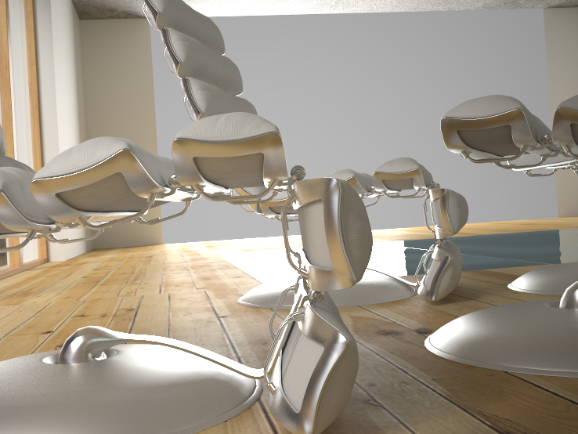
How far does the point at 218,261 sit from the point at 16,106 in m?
1.71

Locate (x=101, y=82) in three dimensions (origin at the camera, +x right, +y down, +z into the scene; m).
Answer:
(-2.01, -1.44, 7.30)

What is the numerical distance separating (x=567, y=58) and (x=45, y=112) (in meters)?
6.06

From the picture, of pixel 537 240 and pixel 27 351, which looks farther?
pixel 537 240

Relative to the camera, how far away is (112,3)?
6796 millimetres

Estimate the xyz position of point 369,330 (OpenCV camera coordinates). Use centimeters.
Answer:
(17, 24, 151)

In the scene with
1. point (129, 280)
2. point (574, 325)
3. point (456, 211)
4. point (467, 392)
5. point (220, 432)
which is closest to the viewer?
point (220, 432)

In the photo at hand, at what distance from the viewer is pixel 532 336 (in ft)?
3.73

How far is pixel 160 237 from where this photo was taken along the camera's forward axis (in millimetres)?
7409

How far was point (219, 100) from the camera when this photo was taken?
2.04m

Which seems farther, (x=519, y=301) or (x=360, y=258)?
(x=519, y=301)

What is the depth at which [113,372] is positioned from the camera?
0.95 m

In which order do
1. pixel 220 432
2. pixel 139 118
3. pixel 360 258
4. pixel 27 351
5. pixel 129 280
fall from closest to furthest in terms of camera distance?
pixel 360 258 < pixel 220 432 < pixel 27 351 < pixel 129 280 < pixel 139 118

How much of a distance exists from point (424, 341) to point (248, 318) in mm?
558

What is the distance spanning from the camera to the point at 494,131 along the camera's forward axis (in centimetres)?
109

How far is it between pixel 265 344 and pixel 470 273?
1368mm

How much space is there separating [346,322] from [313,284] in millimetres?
825

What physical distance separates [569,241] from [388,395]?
10.8ft

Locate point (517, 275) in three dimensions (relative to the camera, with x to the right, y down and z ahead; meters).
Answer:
(0.78, 0.20, 2.42)

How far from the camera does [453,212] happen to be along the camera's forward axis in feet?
5.88

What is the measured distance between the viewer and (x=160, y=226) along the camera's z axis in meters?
7.41

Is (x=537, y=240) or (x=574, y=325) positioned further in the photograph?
(x=537, y=240)

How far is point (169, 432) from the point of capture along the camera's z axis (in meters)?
0.85
